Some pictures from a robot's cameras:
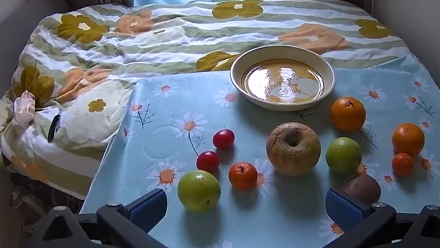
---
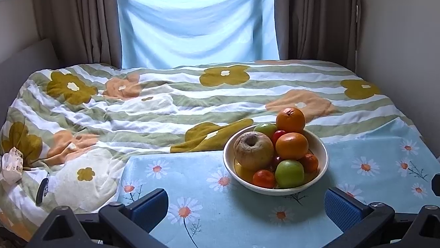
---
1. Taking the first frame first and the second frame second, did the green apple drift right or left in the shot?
right
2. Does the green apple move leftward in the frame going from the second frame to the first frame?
yes
